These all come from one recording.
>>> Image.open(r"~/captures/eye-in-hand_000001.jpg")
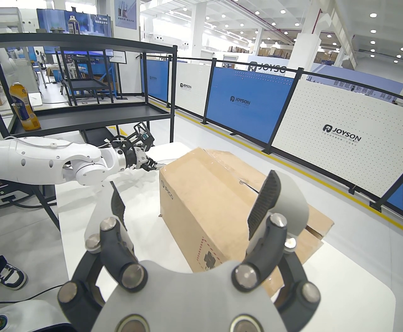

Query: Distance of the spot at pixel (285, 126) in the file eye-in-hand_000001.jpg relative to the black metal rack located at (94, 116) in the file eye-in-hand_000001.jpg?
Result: 234 centimeters
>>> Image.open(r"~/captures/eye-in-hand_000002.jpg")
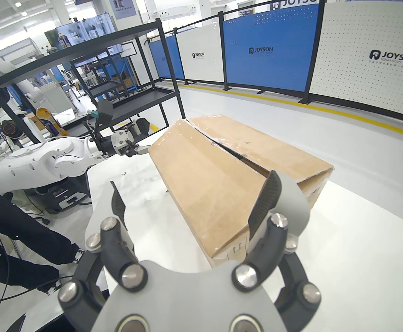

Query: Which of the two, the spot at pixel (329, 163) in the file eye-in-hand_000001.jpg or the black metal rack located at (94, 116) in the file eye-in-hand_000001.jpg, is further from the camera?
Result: The spot at pixel (329, 163) in the file eye-in-hand_000001.jpg
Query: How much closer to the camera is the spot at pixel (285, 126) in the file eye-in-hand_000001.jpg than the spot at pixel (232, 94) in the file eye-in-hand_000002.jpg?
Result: 50 centimeters
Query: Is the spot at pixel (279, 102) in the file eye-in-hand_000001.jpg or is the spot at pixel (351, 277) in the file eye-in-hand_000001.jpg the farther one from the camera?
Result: The spot at pixel (279, 102) in the file eye-in-hand_000001.jpg
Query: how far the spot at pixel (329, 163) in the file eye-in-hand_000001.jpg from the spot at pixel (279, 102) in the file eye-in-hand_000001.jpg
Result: 107 centimeters
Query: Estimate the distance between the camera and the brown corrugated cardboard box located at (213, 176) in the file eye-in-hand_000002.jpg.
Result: 25 centimeters
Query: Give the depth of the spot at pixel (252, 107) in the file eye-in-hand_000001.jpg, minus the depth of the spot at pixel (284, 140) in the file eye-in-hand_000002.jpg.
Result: 91 centimeters
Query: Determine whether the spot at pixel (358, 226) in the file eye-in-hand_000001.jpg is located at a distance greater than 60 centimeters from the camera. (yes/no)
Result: Yes
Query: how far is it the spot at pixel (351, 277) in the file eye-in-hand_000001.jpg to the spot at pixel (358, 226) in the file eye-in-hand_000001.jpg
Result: 155 centimeters
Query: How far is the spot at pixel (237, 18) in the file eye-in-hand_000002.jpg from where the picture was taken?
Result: 207 centimeters
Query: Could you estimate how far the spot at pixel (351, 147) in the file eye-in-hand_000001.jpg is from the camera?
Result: 170 centimeters
